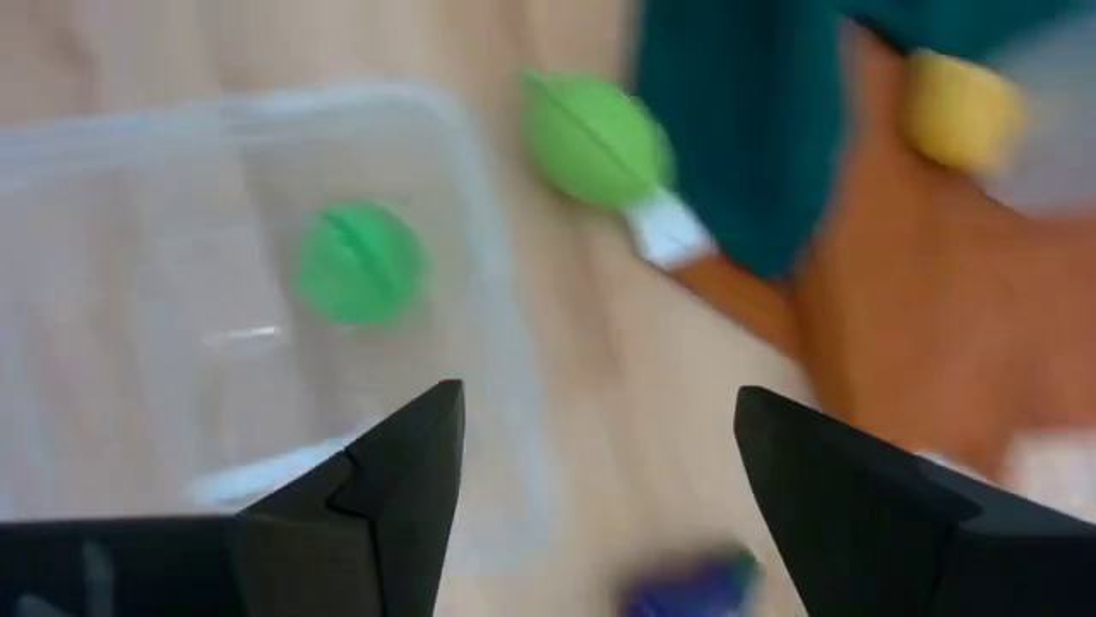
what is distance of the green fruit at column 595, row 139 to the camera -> 22.5cm
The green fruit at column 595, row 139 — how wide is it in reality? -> 6.3cm
